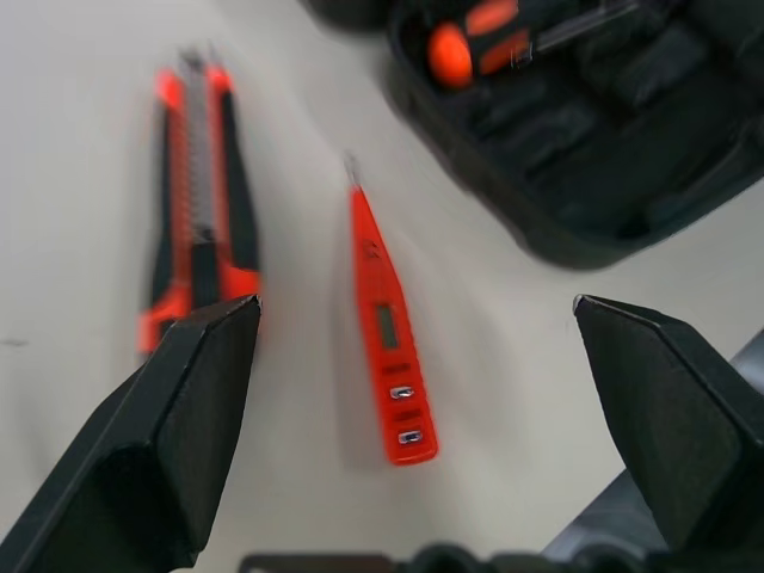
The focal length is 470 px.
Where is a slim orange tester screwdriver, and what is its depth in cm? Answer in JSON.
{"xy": [404, 414], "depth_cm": 15.2}
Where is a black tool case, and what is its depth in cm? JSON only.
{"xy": [603, 146], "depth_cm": 20.1}
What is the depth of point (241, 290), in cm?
16.1
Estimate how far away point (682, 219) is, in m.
0.173
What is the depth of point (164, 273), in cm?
16.2
